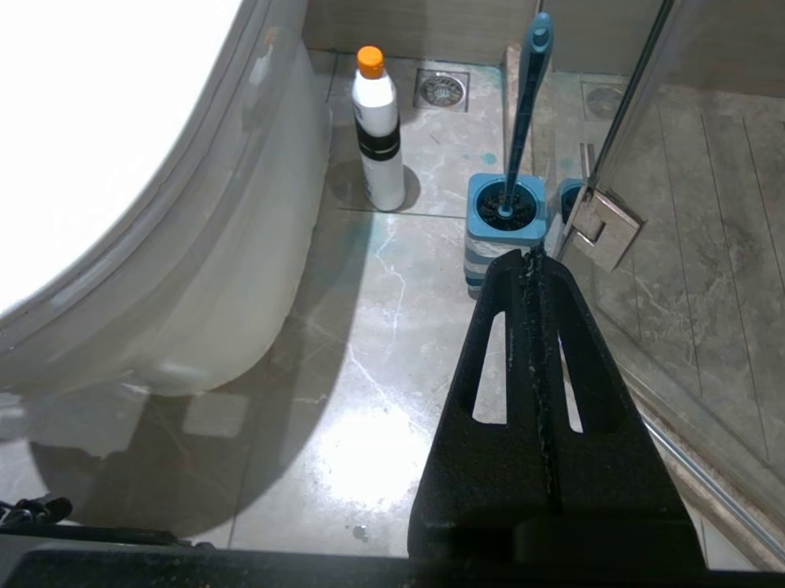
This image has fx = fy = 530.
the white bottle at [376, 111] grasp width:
5.2 centimetres
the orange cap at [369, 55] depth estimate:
59.4 centimetres
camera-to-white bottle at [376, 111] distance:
62.3 centimetres
